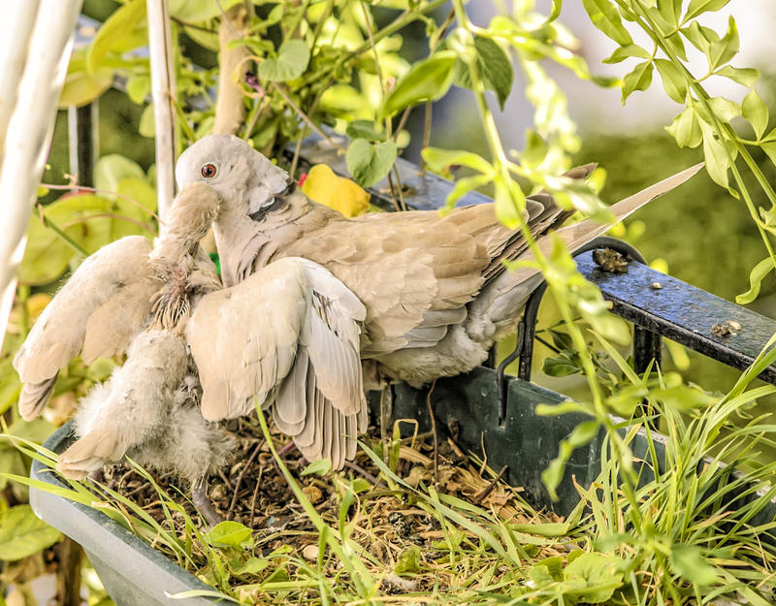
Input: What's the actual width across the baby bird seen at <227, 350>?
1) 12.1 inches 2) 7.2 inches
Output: 2) 7.2 inches
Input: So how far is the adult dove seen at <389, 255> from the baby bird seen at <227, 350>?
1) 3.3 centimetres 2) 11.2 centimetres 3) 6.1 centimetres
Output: 2) 11.2 centimetres
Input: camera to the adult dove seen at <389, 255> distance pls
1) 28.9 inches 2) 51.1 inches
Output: 1) 28.9 inches
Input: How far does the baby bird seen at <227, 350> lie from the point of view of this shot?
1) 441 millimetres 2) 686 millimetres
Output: 2) 686 millimetres
